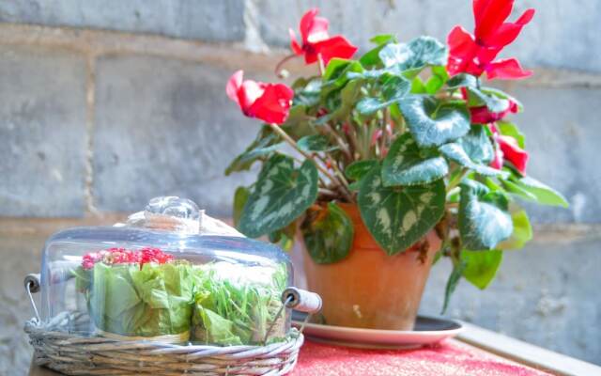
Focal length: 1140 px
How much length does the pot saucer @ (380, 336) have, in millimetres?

about 191 millimetres

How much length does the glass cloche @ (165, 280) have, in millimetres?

about 229 millimetres

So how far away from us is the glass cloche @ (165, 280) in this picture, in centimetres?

about 103.0 centimetres

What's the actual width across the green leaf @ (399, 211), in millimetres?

about 94 millimetres

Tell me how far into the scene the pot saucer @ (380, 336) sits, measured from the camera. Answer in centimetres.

about 127.9 centimetres

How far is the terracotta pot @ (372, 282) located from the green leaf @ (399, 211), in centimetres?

about 10.0 centimetres

